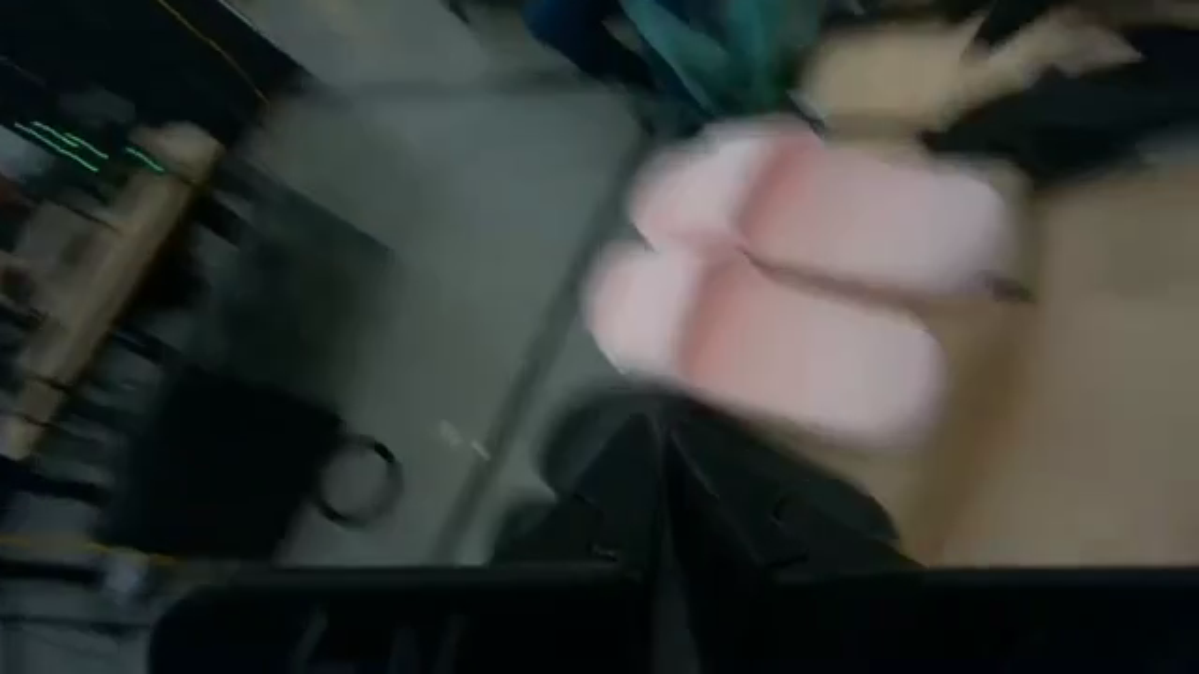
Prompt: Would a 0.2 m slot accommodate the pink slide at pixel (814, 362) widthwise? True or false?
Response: true

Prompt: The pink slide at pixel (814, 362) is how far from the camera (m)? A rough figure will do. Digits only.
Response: 0.35

